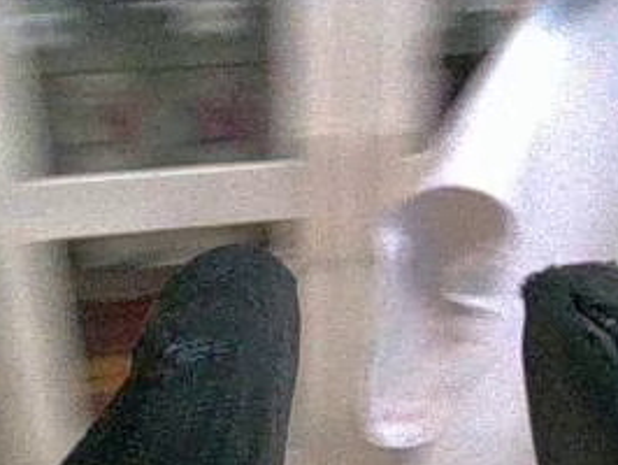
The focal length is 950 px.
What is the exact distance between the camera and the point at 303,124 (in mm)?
850

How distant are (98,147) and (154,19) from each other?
13.0 centimetres

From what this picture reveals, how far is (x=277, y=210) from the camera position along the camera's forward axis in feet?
2.901

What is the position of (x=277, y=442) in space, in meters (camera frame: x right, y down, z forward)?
(-0.003, 0.018, 0.079)

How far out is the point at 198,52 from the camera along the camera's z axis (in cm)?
89.2

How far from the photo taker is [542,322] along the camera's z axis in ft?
0.297

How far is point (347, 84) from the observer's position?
0.838 meters

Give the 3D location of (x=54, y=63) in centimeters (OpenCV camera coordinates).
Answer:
(-22.8, -15.2, 85.7)

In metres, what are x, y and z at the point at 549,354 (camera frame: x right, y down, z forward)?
(0.023, 0.011, 0.088)

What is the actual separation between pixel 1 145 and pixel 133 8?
0.176 metres

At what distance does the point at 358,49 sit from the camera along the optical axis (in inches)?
32.50

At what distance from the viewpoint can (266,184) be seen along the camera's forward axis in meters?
0.870

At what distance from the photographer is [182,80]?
2.958ft

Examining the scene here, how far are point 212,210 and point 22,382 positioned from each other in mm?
259

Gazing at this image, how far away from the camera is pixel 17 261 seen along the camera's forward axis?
0.871 metres
